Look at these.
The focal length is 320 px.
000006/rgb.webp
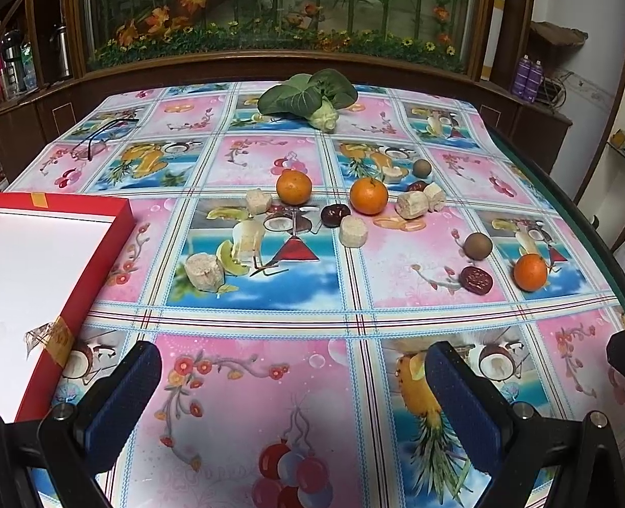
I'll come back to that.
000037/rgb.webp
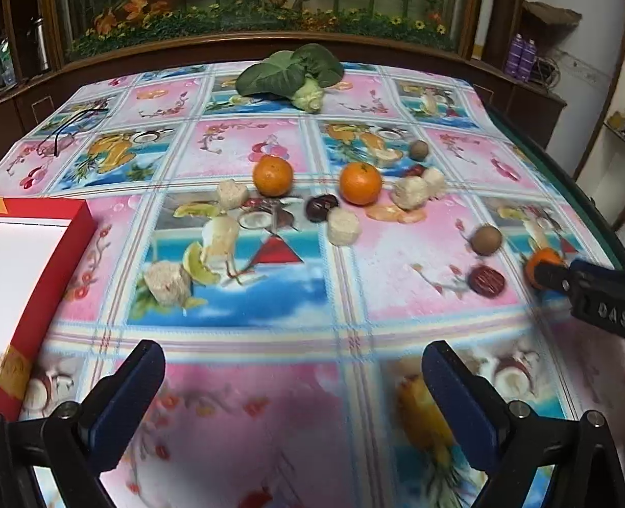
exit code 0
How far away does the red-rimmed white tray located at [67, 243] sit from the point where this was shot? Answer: 16.9 centimetres
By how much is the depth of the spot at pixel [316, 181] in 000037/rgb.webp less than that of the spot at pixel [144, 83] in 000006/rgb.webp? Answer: 76.8 centimetres
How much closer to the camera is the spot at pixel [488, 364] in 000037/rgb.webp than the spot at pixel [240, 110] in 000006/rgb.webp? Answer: 30.3 centimetres
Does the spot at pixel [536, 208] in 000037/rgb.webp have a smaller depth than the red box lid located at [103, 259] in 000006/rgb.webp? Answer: No
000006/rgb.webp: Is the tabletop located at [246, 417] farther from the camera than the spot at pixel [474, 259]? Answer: No
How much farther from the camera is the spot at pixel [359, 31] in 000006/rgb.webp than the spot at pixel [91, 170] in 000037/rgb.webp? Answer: 81.6 centimetres
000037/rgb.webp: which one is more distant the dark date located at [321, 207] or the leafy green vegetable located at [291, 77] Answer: The leafy green vegetable
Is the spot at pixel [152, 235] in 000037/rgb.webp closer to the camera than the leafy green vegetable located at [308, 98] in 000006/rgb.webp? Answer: Yes
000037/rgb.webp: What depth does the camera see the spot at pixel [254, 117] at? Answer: 35.7 centimetres
